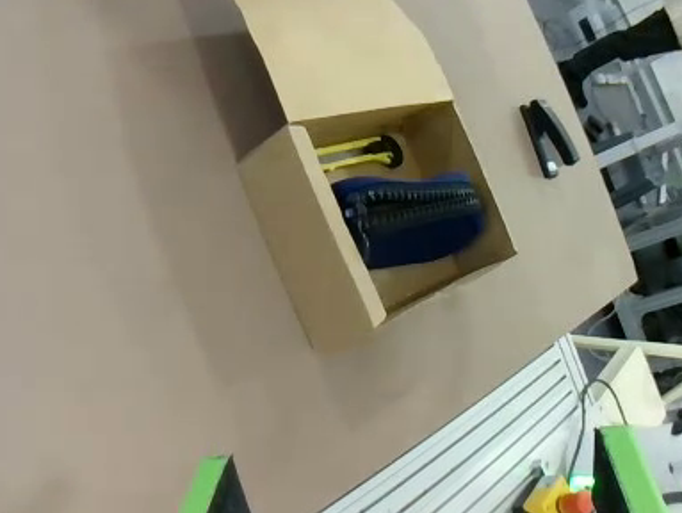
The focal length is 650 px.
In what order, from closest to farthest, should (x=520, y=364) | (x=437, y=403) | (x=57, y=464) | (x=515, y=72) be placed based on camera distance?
(x=57, y=464), (x=437, y=403), (x=520, y=364), (x=515, y=72)

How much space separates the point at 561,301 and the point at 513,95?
32.1 cm

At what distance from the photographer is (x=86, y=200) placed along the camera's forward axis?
1.556 ft

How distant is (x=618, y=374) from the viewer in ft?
4.245

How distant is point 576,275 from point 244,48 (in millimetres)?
574

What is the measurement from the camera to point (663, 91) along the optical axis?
3.771 meters

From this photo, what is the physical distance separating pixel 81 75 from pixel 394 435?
1.420ft

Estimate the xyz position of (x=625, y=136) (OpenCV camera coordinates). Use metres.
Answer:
(1.597, -0.692, 3.363)

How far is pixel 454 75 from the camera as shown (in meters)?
0.846

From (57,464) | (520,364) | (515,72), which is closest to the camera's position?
(57,464)

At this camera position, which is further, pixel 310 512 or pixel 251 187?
pixel 251 187

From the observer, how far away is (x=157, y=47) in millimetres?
553

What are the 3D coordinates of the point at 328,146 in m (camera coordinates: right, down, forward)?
(-0.014, -0.111, 0.652)

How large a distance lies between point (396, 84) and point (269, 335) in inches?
10.74

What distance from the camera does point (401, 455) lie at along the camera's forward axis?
0.600m

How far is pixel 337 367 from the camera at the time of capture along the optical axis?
58.6cm

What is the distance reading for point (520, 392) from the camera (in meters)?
0.959

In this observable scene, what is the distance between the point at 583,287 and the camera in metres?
0.907

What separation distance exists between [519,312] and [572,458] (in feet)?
1.233

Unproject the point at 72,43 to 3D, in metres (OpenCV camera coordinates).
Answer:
(-0.231, -0.179, 0.498)

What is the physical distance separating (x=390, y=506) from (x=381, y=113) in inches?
18.18

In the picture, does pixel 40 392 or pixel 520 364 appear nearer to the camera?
pixel 40 392

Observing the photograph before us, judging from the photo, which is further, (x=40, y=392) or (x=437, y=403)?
(x=437, y=403)
